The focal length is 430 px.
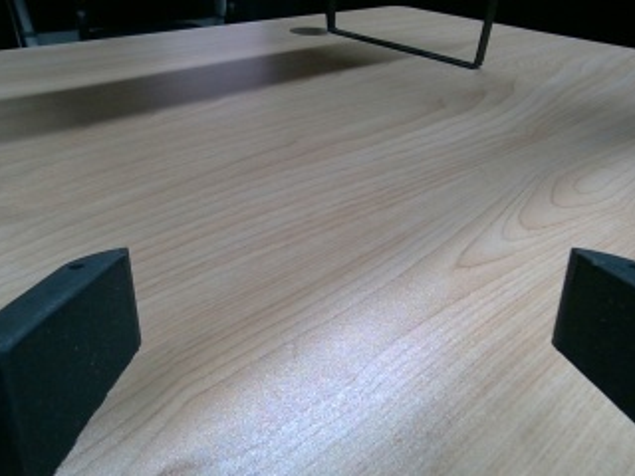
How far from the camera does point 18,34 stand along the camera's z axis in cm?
173.2

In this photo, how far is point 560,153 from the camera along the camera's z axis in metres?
0.34

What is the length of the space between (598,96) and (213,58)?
43.3 centimetres

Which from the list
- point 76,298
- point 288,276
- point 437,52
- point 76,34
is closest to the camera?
point 76,298

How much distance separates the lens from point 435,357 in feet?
0.58

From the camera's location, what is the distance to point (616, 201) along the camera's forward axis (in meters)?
0.28

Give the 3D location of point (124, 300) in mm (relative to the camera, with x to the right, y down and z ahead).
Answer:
(-40, 13, 87)

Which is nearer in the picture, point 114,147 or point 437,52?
point 114,147

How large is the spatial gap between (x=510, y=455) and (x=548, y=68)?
1.752ft

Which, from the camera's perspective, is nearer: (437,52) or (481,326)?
(481,326)

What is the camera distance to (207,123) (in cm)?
35.8

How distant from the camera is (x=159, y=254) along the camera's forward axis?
220 millimetres

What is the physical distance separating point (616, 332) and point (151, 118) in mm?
368

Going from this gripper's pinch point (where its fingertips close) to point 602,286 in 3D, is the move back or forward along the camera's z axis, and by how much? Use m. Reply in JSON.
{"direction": "back", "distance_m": 0.029}

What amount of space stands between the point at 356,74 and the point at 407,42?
19.2 centimetres

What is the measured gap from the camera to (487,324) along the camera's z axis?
7.56 inches

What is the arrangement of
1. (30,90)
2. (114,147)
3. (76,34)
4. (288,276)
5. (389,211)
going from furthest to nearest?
(76,34)
(30,90)
(114,147)
(389,211)
(288,276)

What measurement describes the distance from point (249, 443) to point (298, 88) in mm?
373

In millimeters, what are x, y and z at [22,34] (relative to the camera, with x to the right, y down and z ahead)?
(-1226, -846, 1733)

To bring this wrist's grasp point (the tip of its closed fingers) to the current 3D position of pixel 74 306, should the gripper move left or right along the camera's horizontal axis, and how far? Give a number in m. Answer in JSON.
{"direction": "left", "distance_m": 0.046}

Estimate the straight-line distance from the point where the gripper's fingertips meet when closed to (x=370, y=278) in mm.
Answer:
102

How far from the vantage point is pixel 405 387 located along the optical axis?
0.16 meters

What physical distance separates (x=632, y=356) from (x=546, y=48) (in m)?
0.68

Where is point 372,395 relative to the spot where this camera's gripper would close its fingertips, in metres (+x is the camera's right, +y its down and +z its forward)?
(0.015, 0.051, 0.047)

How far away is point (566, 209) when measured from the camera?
27.5 cm

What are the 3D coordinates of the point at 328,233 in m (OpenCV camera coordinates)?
(0.006, -0.003, 0.242)

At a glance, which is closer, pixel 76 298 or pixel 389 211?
pixel 76 298
